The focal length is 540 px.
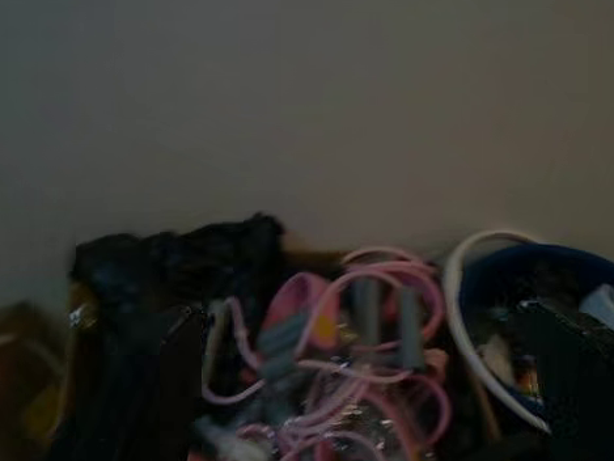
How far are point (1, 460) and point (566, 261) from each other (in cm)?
88.1

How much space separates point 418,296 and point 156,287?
329 mm

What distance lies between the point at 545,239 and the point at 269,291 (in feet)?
1.44

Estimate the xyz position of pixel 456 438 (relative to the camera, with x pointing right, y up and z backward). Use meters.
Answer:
(0.174, -0.241, -0.606)

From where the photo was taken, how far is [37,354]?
846mm

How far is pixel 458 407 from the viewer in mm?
630

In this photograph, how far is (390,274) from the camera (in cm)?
69.3

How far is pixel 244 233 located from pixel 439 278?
280mm

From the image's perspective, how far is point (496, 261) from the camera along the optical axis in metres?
0.77

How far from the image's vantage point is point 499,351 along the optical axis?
2.464 ft

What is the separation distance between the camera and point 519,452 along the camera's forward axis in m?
0.56

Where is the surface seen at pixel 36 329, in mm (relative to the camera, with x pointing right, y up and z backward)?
(-441, -162, -887)

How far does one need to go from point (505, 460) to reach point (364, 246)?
365 millimetres

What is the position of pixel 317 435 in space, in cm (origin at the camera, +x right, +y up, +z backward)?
(1.2, -22.7, -58.7)

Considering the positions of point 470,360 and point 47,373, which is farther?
point 47,373

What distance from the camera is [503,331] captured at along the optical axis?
0.76 meters

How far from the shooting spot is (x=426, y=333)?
65.4 cm

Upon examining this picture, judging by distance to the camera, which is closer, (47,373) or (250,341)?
(250,341)

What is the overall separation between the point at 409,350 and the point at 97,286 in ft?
1.30

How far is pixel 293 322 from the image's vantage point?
61.8 cm
